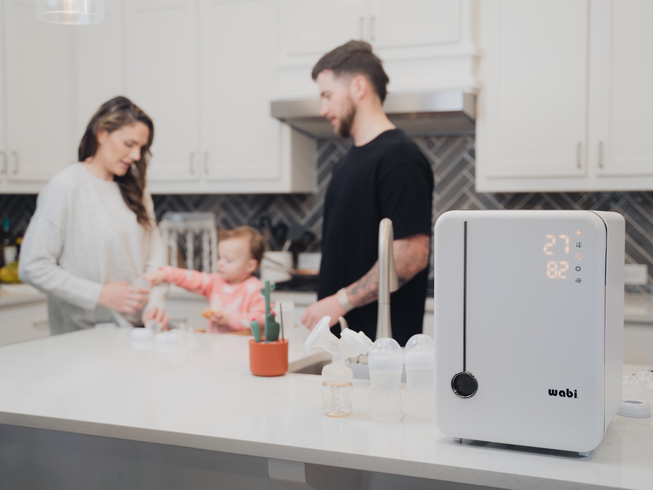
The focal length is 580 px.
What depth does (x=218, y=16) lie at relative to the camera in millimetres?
2906

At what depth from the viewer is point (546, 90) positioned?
244cm

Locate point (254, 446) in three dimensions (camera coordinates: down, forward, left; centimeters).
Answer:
(29, 83, 10)

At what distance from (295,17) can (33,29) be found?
4.46 ft

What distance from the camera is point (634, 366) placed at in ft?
4.26

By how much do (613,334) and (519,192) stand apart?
1962mm

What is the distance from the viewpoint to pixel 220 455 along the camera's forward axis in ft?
3.40

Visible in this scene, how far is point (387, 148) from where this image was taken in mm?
1660

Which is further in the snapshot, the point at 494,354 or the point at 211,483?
the point at 211,483

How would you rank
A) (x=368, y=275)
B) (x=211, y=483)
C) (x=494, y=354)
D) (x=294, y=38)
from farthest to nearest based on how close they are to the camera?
(x=294, y=38), (x=368, y=275), (x=211, y=483), (x=494, y=354)

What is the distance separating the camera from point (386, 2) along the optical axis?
2.59 m

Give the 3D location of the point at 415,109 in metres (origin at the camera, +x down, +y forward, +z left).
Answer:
(-0.57, 2.44, -0.37)

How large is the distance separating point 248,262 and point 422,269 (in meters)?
0.82

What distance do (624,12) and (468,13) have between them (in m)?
0.61

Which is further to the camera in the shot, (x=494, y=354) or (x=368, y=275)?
(x=368, y=275)

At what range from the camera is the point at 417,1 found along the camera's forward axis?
253 cm

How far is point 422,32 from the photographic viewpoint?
2.53 meters

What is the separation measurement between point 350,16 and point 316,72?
97cm

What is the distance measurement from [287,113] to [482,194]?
1.02 metres

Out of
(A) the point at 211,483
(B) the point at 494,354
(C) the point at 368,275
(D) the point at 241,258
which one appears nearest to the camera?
(B) the point at 494,354

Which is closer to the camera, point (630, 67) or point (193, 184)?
point (630, 67)

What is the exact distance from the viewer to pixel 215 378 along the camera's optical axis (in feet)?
3.86

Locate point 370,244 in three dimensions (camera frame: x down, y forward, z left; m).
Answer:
(0.00, 1.73, -0.13)
